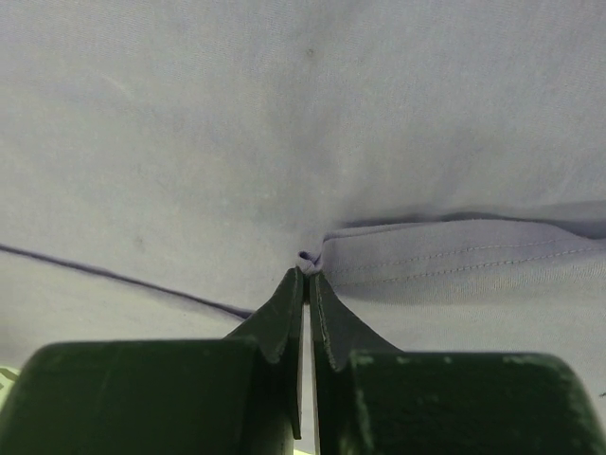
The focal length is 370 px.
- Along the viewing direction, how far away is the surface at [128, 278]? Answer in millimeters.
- roughly 211 millimeters
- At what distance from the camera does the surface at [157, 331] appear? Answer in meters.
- roughly 0.230 meters
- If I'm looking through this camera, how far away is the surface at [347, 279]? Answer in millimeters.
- roughly 168 millimeters
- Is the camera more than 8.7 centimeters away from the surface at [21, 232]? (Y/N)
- Y
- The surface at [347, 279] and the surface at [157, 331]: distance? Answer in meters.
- roughly 0.134 meters
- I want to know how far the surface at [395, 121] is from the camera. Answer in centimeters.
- roughly 13.7 centimeters
